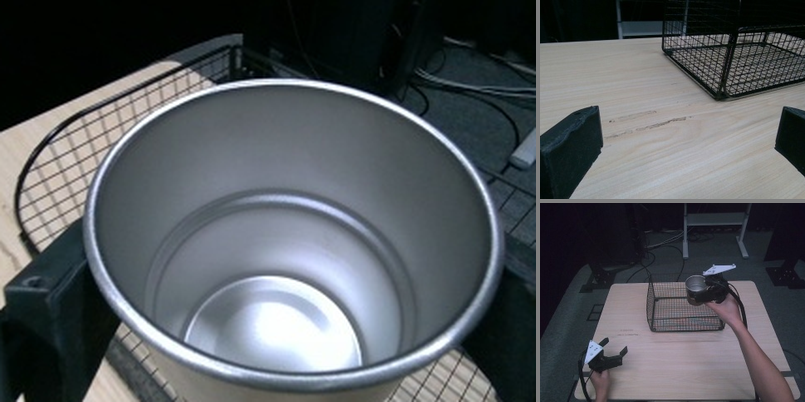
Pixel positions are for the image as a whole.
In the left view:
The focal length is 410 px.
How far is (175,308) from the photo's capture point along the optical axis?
10.6 centimetres

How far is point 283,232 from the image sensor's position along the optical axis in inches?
4.71

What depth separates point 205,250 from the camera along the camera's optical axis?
11.4 cm

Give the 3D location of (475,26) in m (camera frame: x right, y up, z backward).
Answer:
(1.000, 0.846, -2.050)

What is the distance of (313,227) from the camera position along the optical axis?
0.383 feet

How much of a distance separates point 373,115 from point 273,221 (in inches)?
1.70

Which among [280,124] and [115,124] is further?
[115,124]

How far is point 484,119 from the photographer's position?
68.91 inches

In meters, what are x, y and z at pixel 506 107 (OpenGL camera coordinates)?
(1.017, 0.399, -1.818)

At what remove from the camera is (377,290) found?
0.105 metres

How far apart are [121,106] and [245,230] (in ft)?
1.573

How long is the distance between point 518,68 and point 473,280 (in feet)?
7.740

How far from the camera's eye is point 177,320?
107 millimetres

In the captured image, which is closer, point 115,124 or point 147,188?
point 147,188

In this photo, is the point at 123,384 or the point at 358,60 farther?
the point at 358,60

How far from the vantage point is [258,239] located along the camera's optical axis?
0.121 metres

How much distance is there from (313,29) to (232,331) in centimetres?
171.7
